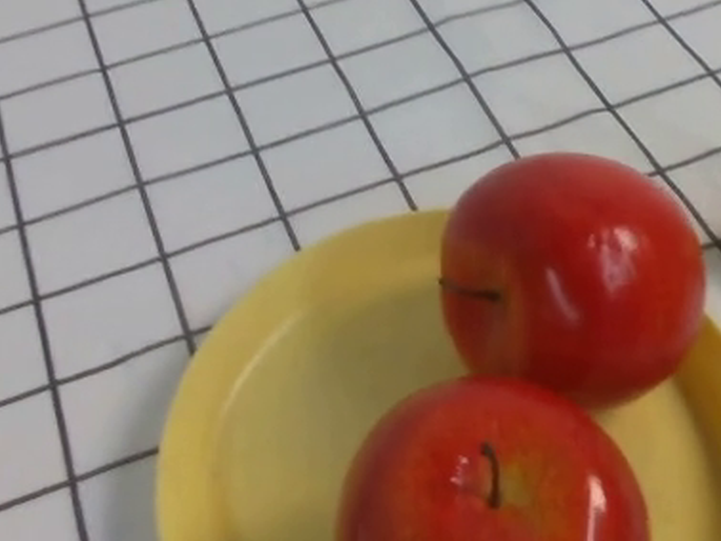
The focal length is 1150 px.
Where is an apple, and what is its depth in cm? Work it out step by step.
Location: (487, 465)
Endpoints: (350, 465), (630, 465)
Apparent size = 630 - 350 = 280 px
Real size ≈ 7.0 cm
Distance = focal length * real size / apparent size = 1150 * 7.0 / 280 = 28.8 cm
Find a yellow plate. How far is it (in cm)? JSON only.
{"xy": [338, 332], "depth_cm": 39.6}
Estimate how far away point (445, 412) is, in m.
0.289
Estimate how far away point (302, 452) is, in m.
0.367
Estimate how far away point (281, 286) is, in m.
0.396
